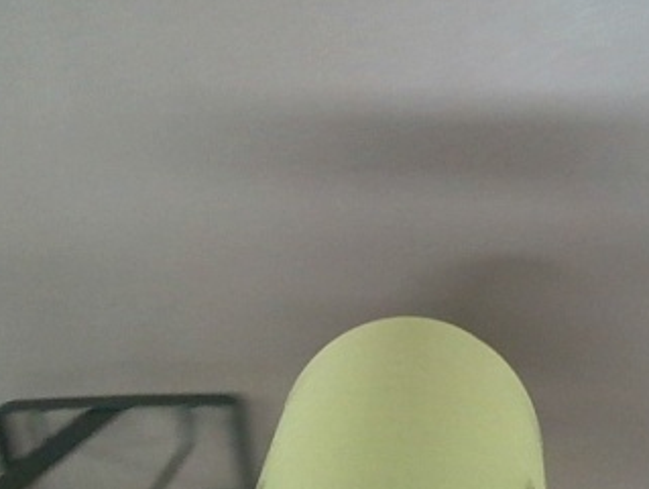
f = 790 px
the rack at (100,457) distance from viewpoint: 42.0 cm
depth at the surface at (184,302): 39.0 cm
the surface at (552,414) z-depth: 35.3 cm
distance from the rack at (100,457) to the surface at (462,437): 31.8 cm
